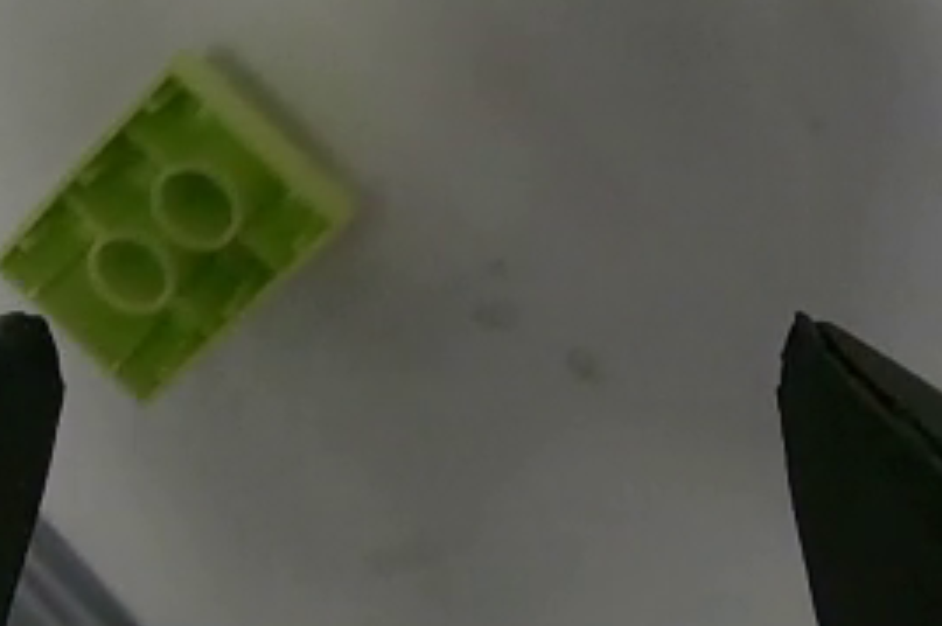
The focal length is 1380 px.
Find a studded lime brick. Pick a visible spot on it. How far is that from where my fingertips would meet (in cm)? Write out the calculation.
Where the fingertips would meet: pixel (415, 348), depth ≈ 14.9 cm
Studded lime brick: pixel (197, 208), depth ≈ 19.1 cm
Ahead = object depth - fingertip depth = 19.1 - 14.9 = 4.2 cm
Right of the fingertips ≈ -3.2 cm
Down from the fingertips ≈ -1.5 cm
Distance = sqrt(ahead^2 + right^2 + down^2) = sqrt(4.2^2 + (-3.2)^2 + (-1.5)^2) = 5.5 cm
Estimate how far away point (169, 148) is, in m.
0.189
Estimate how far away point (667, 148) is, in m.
0.193
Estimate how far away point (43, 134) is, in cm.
21.5
